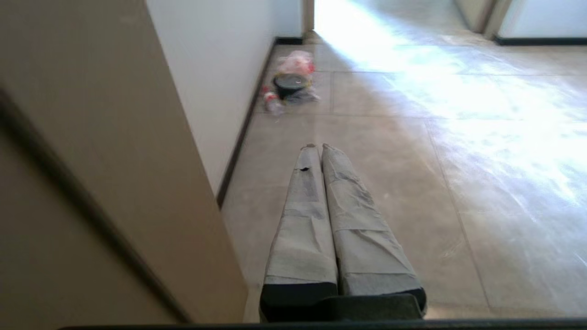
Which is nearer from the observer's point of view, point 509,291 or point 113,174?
point 113,174

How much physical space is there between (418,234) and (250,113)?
2.824ft

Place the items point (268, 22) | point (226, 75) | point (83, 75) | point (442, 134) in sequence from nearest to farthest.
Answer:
point (83, 75)
point (226, 75)
point (442, 134)
point (268, 22)

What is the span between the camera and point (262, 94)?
1502mm

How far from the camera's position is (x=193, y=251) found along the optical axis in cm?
40.8

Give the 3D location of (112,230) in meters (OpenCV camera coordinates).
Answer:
(-0.152, 0.051, 0.250)

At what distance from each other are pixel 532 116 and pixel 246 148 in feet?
4.09

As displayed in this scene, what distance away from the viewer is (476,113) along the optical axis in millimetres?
1325

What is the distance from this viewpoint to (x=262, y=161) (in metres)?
1.15

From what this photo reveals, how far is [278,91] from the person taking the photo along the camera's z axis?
4.660 ft

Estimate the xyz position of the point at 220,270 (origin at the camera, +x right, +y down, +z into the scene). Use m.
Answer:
(-0.131, 0.179, 0.535)

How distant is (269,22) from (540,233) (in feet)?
5.22

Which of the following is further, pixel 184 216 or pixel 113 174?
pixel 184 216

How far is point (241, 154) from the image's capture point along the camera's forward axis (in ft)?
3.89

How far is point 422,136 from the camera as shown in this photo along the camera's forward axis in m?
1.22

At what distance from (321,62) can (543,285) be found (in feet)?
4.66

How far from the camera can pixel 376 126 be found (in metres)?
1.29

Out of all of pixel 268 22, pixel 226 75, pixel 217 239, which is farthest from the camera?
pixel 268 22

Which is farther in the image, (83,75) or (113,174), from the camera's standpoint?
(113,174)

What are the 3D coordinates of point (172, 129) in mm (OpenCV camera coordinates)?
(-142, -48, 352)

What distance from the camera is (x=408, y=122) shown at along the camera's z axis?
129.3 cm

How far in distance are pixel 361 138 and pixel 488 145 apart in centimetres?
49.5

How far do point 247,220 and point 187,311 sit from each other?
55.6 cm
